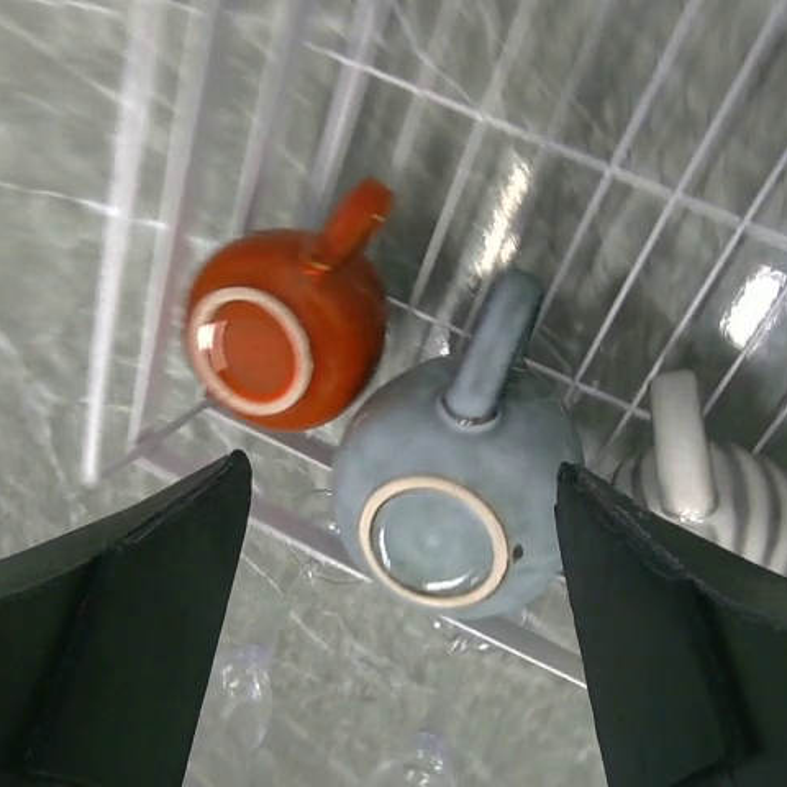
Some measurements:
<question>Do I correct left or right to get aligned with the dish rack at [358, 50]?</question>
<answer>left</answer>
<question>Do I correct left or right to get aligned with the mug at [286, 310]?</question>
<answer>left</answer>
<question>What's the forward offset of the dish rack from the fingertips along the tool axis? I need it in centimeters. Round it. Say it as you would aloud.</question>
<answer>twenty-two centimetres</answer>
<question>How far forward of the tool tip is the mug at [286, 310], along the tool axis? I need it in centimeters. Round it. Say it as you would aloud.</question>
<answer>nine centimetres</answer>
